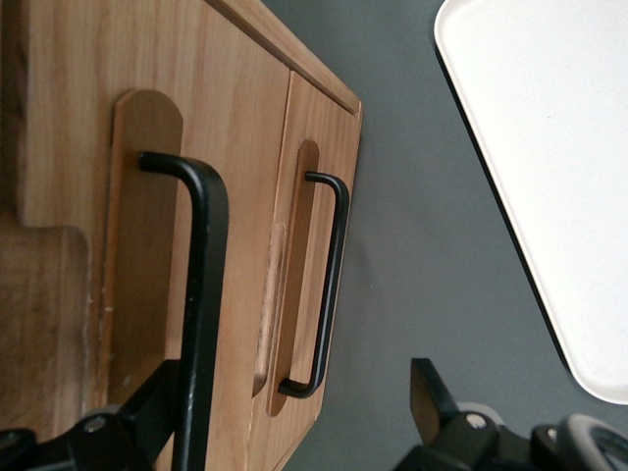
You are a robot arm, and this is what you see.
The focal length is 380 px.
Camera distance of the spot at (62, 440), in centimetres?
9.8 centimetres

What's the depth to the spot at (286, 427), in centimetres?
32.8 centimetres

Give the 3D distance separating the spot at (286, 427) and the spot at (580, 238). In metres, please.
0.305 metres

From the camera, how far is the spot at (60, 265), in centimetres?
11.5 centimetres

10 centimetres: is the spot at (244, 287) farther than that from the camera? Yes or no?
Yes

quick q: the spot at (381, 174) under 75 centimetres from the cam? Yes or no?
Yes

